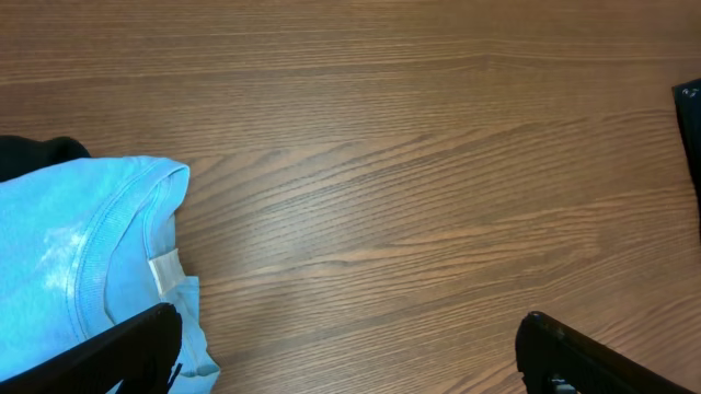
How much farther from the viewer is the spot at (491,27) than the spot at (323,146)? 3.8 in
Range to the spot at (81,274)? 8.8 in
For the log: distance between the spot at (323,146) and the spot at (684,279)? 22.3 in
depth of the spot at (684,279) 20.6 in
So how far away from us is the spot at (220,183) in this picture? 14.1 in
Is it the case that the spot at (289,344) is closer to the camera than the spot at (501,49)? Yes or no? yes
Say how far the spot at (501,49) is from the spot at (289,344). 18.3 in
